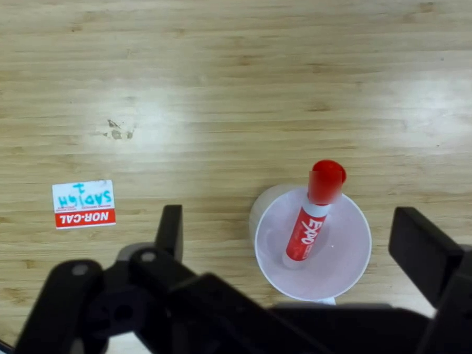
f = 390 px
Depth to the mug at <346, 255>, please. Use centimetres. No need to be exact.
Approximately 26 cm.
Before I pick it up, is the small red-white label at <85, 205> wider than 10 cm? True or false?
False
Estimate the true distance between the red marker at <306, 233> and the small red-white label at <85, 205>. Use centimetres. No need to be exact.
About 19 cm, straight-line.
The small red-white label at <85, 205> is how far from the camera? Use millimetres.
I'd say 327 mm.
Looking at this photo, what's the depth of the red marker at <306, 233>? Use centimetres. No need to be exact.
Around 25 cm.
